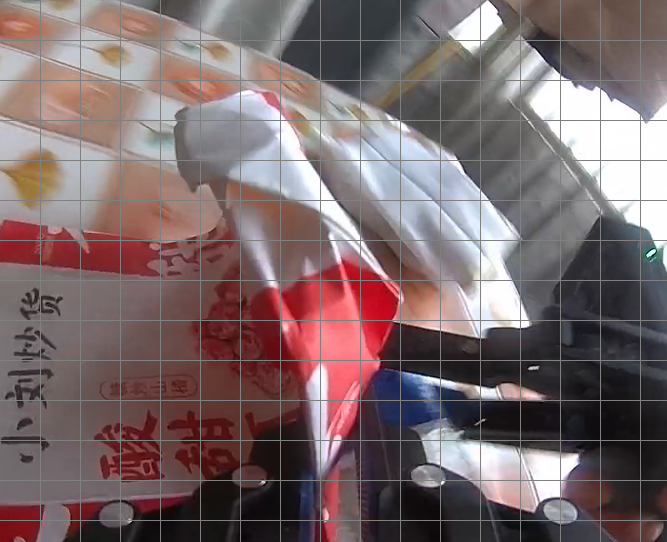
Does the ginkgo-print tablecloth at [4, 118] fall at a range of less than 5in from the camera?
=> No
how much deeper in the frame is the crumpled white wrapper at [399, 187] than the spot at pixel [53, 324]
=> It's 7.1in farther away.
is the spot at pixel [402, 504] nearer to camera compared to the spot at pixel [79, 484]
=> Yes
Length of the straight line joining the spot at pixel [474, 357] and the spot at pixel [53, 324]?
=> Estimated: 6.4in.
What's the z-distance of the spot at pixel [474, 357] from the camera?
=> Depth: 5.8in.
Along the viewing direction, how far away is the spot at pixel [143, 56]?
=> The depth is 12.9in.
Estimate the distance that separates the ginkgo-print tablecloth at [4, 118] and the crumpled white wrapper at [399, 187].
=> Estimated: 11.1in.
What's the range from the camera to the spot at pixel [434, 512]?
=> About 2.6in from the camera.
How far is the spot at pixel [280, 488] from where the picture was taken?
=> It's about 2.9in away.
